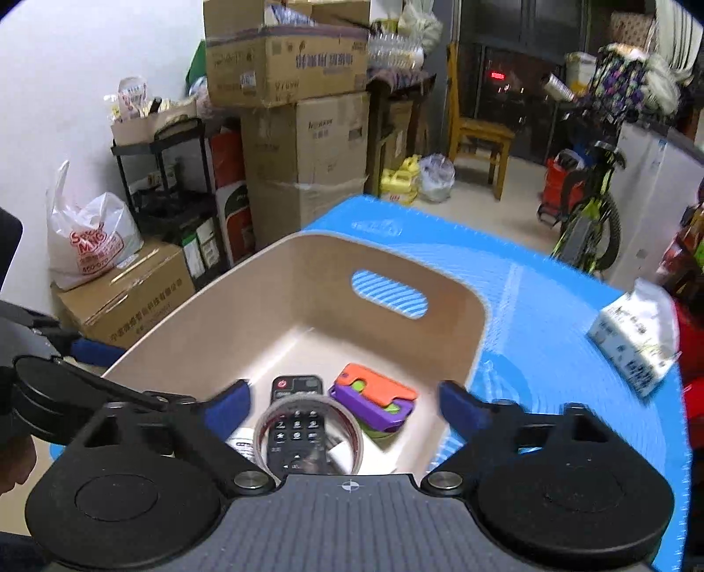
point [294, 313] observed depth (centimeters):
37.0
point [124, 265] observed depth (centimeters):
87.8
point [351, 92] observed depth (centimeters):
94.4
